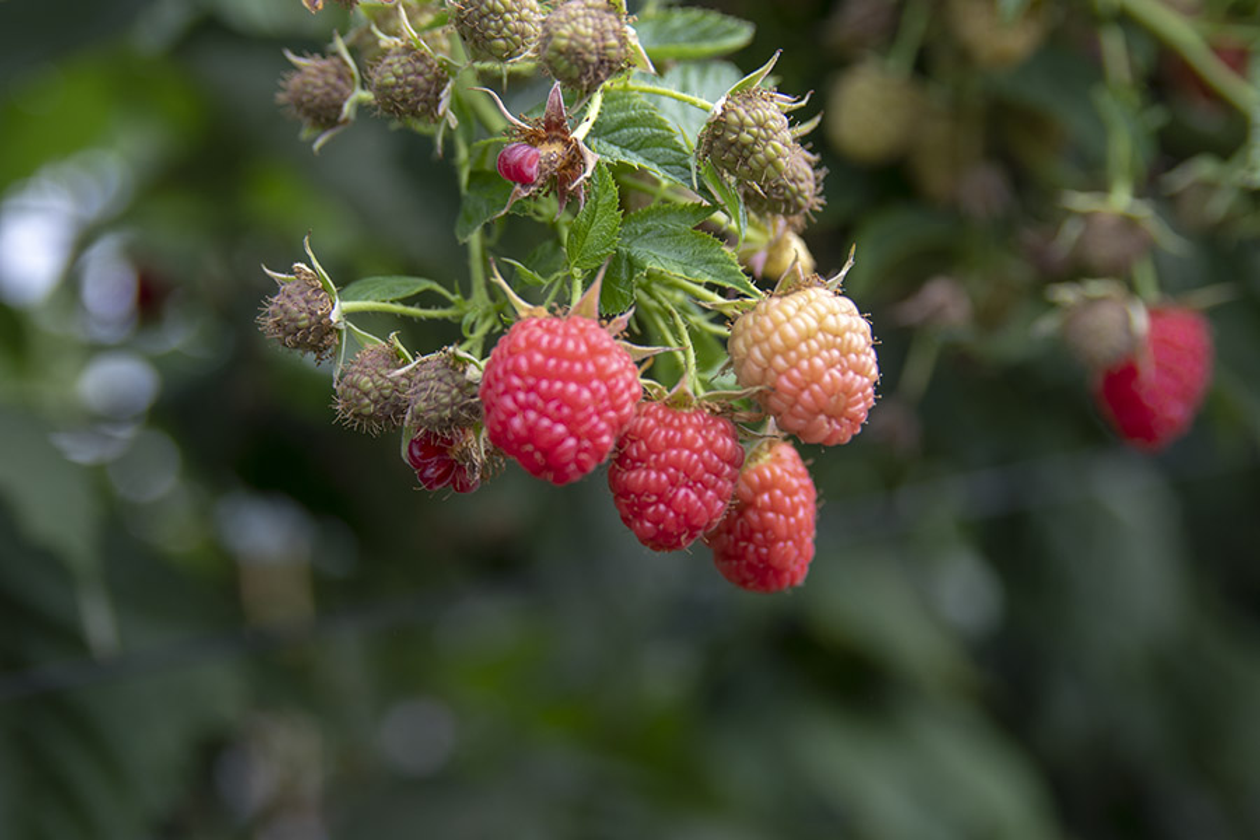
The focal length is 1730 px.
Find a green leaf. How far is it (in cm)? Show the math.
Location: (681, 248)
Edges: (625, 220), (758, 293)
Span in pixels = √((758 − 625)² + (293 − 220)²) = 152 px
True span ≈ 2.0 cm
Distance = focal length × true span ÷ span in pixels = 1730 × 2.0 ÷ 152 = 22.8 cm
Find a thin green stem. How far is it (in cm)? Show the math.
Location: (401, 310)
Edges: (340, 305), (462, 314)
Span in pixels = √((462 − 340)² + (314 − 305)²) = 122 px
True span ≈ 1.7 cm
Distance = focal length × true span ÷ span in pixels = 1730 × 1.7 ÷ 122 = 24.1 cm
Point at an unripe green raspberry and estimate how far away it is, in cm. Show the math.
Location: (871, 114)
Edges: (860, 163), (882, 67)
Span in pixels = √((882 − 860)² + (163 − 67)²) = 98 px
True span ≈ 2.0 cm
Distance = focal length × true span ÷ span in pixels = 1730 × 2.0 ÷ 98 = 35.3 cm
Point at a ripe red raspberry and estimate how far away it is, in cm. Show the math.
Location: (559, 395)
Edges: (549, 480), (567, 317)
Span in pixels = √((567 − 549)² + (480 − 317)²) = 164 px
True span ≈ 2.1 cm
Distance = focal length × true span ÷ span in pixels = 1730 × 2.1 ÷ 164 = 22.2 cm
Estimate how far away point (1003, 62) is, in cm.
36.2
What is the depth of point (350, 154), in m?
0.466
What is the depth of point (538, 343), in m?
0.223
